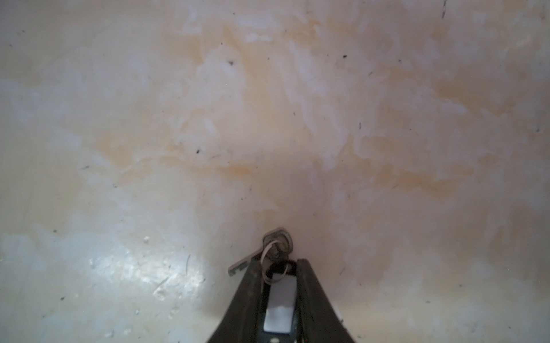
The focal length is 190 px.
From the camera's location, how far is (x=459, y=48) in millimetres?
107

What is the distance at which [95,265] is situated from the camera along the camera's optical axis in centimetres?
9.0

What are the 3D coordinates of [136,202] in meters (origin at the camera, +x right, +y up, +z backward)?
(-0.067, -0.016, -0.091)

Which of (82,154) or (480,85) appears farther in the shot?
(480,85)

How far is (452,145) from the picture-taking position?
0.360 ft

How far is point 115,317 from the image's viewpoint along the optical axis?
3.63 inches

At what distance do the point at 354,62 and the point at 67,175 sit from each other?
0.146m

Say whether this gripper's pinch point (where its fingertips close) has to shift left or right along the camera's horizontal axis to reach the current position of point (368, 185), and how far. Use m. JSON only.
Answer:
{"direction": "right", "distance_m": 0.050}

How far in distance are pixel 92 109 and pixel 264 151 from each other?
8.0 centimetres

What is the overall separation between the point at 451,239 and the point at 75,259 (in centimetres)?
19.7

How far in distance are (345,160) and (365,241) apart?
0.044 metres

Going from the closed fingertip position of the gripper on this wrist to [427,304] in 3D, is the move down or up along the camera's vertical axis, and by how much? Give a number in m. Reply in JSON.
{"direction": "down", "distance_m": 0.025}

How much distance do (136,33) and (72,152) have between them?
5.8 centimetres

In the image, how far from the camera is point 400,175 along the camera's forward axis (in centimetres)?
10.7

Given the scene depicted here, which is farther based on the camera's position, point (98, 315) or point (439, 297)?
point (439, 297)

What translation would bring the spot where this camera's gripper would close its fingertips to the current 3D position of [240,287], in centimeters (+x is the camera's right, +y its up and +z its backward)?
(-1.3, 0.7, 2.0)

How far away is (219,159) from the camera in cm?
9.4

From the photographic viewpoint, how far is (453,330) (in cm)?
11.6

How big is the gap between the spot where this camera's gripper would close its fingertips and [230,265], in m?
0.024

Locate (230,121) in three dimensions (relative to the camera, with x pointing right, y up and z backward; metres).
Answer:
(-0.024, 0.021, -0.094)

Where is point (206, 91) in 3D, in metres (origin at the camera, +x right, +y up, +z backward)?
(-0.034, 0.034, -0.092)

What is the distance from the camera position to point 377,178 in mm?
105

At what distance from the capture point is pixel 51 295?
3.48 inches

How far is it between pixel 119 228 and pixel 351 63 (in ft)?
0.450
